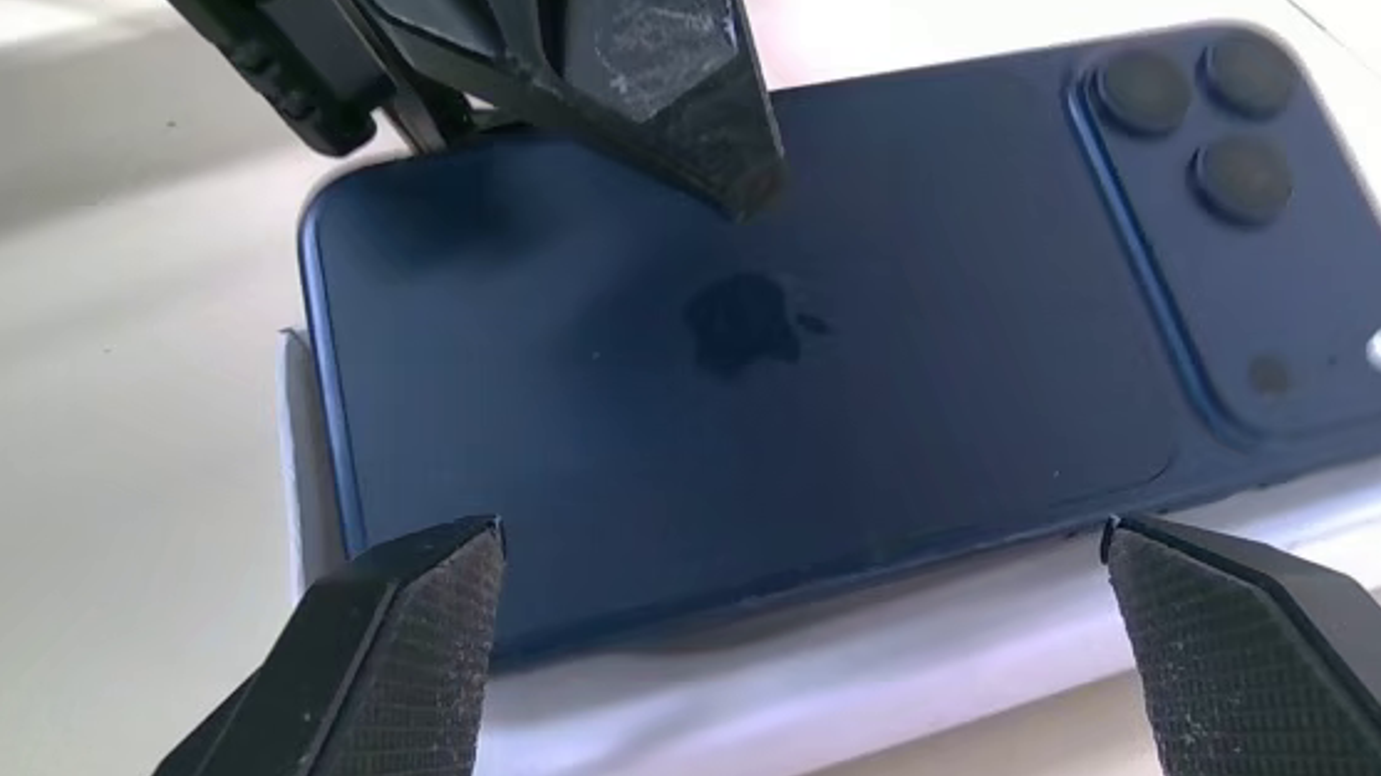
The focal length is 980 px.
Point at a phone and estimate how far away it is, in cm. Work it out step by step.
Location: (1047, 259)
Endpoints: (331, 439), (1370, 201)
Size in pixels = √((1370 - 331)² + (439 - 201)²) = 1066 px
Physical size ≈ 16.4 cm
Depth = focal length · physical size / size in pixels = 980 · 16.4 / 1066 = 15.1 cm
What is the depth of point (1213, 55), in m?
0.16
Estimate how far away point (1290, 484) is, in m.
0.15
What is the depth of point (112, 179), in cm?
23.1
